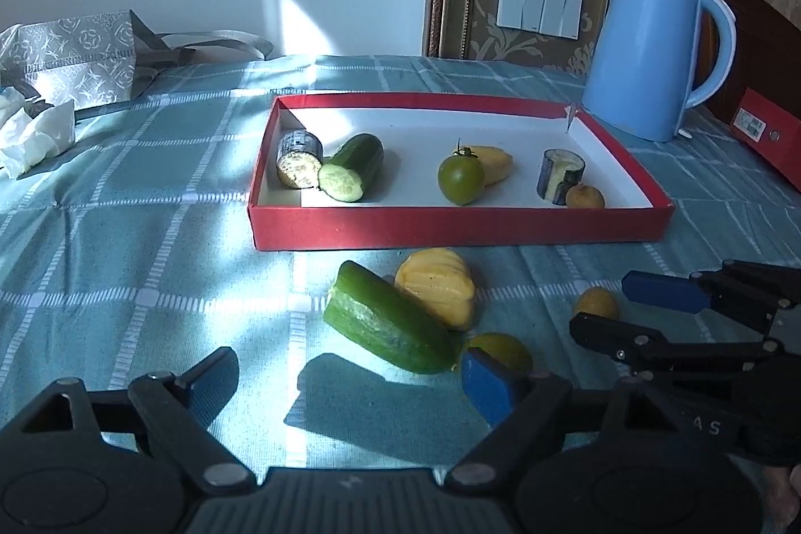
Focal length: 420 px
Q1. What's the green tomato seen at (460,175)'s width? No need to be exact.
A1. 3 cm

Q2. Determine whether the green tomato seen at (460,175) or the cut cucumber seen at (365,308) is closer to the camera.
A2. the cut cucumber

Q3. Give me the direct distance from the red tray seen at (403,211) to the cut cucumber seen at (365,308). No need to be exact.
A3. 7 cm

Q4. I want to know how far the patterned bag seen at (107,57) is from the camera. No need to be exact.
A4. 43 cm

